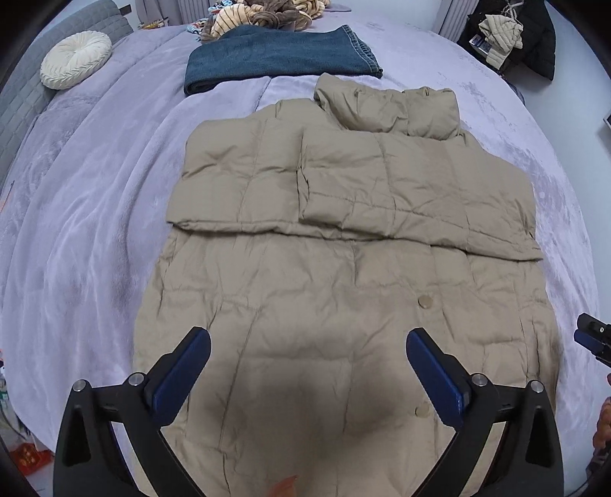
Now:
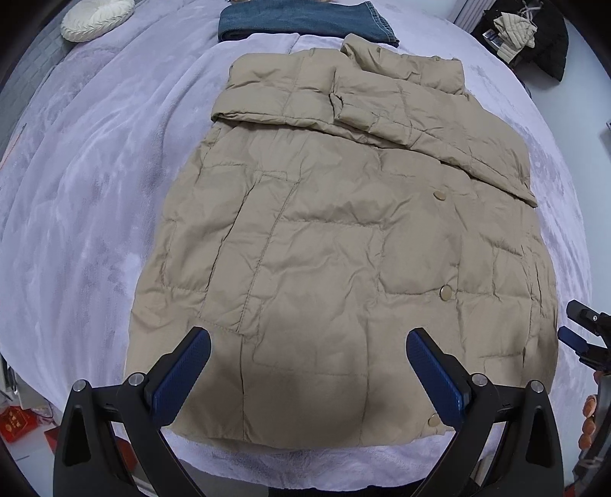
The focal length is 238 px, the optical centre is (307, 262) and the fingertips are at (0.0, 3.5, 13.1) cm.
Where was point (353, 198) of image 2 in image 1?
[317, 337]
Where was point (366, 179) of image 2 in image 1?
[334, 308]
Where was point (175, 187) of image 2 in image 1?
[141, 313]
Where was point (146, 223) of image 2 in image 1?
[124, 340]
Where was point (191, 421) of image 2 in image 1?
out of view
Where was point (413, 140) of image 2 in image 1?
[397, 227]
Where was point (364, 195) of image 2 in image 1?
[331, 331]
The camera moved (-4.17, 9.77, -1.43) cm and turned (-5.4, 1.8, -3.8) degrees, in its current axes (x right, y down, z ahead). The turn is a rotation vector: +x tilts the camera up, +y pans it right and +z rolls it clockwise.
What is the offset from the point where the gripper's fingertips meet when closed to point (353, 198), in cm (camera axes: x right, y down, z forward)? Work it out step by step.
Same point in image 1: (317, 337)
Lens distortion: small
With the camera's turn undone = (317, 337) rotated by (5.4, -1.8, 3.8) degrees = (305, 313)
Shift in y = 313 − 198 = 115 px
Pixels from centre = 313 − 262 = 51 px
Depth = (focal length × move down − pixels from centre × move ahead) / shift = (238 × 9.77 − 51 × (-1.43)) / 115 = (2325.26 − (-72.93)) / 115 = 2398.19 / 115 = 20.9 cm
Right of the camera ≈ 4.1 cm
Down from the camera ≈ -5.8 cm
Offset = (right, down, depth) − fingertips = (4.1, -5.8, 20.9) − (0.0, 3.5, 13.1) = (4.1, -9.3, 7.8) cm
Between the fingers? no
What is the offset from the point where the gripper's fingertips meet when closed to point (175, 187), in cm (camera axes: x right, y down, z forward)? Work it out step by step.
Same point in image 1: (141, 313)
Lens distortion: too large to triangulate
Depth ≈ 20.1 cm
Right of the camera ≈ -13.2 cm
Down from the camera ≈ -7.4 cm
Offset = (right, down, depth) − fingertips = (-13.2, -7.4, 20.1) − (0.0, 3.5, 13.1) = (-13.2, -10.9, 7.0) cm
Between the fingers? no
